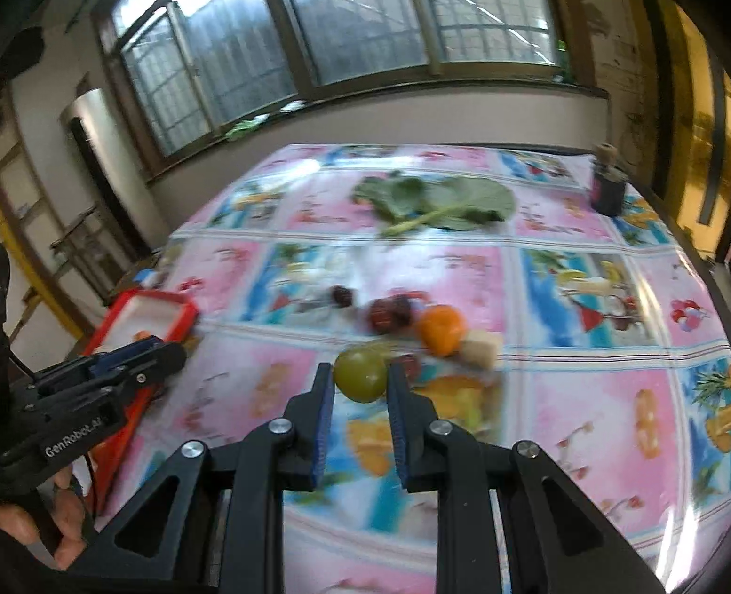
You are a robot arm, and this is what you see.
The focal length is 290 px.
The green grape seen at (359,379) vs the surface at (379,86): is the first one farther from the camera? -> no
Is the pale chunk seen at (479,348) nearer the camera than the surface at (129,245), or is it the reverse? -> the pale chunk seen at (479,348)
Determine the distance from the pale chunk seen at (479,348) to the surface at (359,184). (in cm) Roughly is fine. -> 30 cm
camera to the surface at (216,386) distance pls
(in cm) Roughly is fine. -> 24 cm
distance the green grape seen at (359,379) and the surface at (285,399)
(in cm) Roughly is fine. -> 12 cm
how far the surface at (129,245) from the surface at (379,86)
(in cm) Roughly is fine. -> 177 cm
